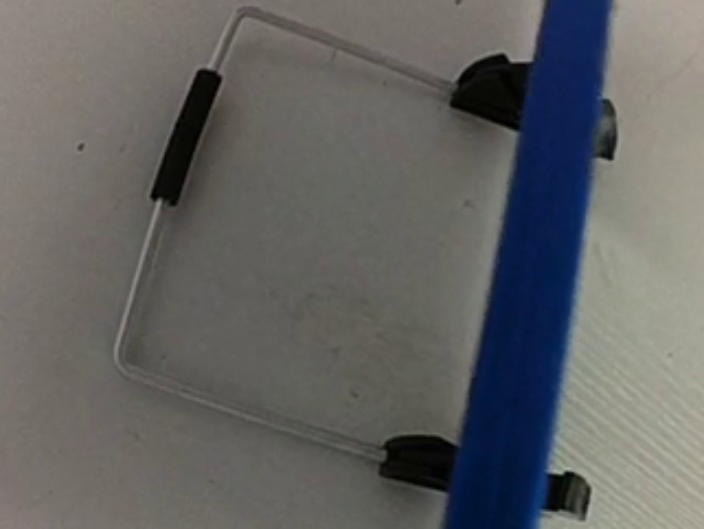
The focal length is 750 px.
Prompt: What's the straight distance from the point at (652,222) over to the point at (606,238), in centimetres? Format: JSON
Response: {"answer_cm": 2.9}

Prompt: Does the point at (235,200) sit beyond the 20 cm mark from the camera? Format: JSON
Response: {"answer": true}

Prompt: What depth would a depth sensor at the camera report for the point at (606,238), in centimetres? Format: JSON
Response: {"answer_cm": 30.6}

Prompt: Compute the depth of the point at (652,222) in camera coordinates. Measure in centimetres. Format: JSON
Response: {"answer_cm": 31.6}

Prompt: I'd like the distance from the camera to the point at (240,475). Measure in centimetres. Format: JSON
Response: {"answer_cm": 23.9}

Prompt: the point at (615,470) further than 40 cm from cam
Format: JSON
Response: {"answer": false}

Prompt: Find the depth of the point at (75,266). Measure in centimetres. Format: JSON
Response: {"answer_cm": 25.1}

